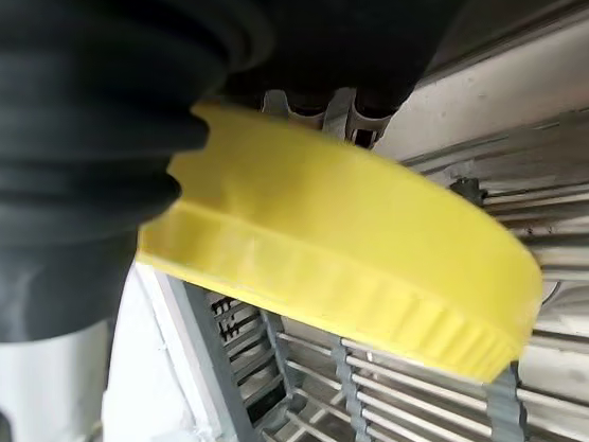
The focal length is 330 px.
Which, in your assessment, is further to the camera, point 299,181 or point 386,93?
point 386,93

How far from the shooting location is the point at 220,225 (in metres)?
0.09

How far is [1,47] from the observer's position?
0.04 meters

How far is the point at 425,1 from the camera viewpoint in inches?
2.76

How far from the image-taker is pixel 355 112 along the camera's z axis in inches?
5.20

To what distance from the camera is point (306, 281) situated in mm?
90

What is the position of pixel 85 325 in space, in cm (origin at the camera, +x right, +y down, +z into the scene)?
(-4.1, 2.0, 6.1)

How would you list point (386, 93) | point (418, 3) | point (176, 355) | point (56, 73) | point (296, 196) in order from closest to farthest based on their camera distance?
1. point (56, 73)
2. point (418, 3)
3. point (296, 196)
4. point (386, 93)
5. point (176, 355)

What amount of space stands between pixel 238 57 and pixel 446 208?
0.07m

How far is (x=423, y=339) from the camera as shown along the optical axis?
10.3 cm

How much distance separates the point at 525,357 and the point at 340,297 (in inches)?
7.10

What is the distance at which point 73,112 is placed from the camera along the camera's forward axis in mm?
46

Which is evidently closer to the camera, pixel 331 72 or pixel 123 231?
pixel 123 231

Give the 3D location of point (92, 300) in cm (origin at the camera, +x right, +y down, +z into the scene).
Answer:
(-3.8, 1.5, 6.0)

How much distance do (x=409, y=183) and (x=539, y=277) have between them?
7.1 centimetres

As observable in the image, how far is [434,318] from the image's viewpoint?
100mm

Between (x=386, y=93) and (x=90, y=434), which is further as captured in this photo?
(x=386, y=93)

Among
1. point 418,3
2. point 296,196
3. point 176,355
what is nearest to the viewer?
point 418,3

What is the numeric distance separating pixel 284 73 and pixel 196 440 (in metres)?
0.40

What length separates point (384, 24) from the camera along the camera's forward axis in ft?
0.26

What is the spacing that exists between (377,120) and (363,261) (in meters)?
0.07

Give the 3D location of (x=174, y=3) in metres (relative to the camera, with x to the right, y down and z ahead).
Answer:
(-0.018, -0.032, 0.049)

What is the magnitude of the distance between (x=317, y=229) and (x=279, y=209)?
0.039 ft
